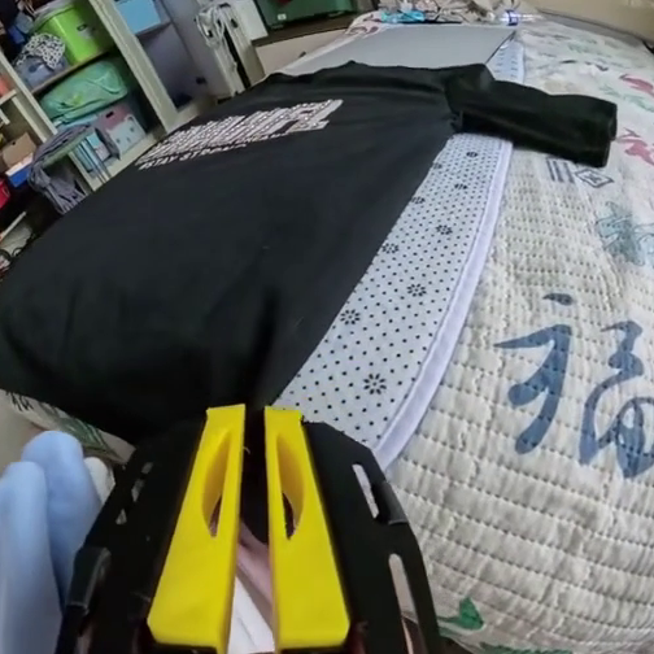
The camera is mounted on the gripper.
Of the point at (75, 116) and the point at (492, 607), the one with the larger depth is the point at (75, 116).
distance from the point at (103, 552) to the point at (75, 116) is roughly 2606 millimetres
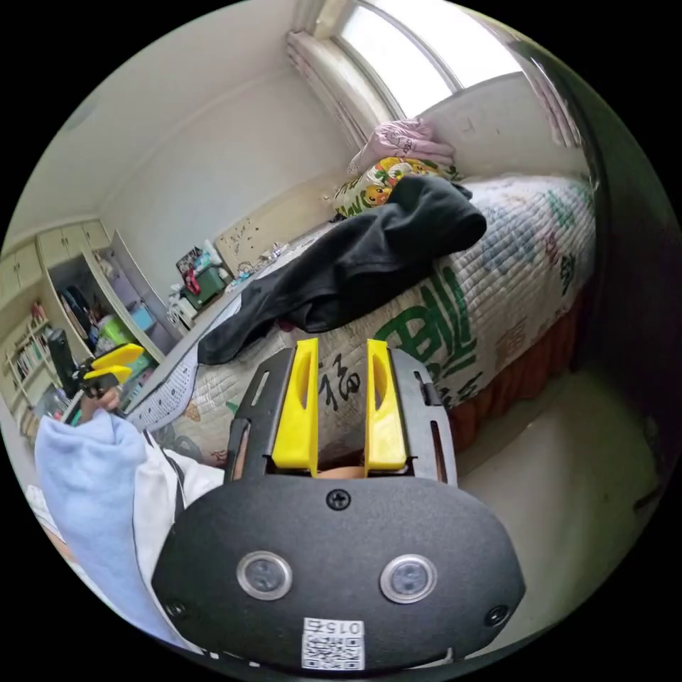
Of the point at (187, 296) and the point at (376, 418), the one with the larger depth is the point at (187, 296).
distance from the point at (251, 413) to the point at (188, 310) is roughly 2641 millimetres
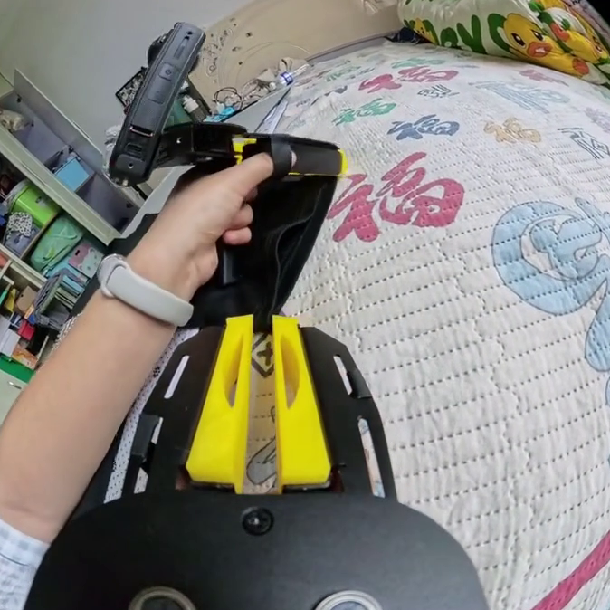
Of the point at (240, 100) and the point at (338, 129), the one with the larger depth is the point at (240, 100).
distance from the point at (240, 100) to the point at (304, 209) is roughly 1466 millimetres
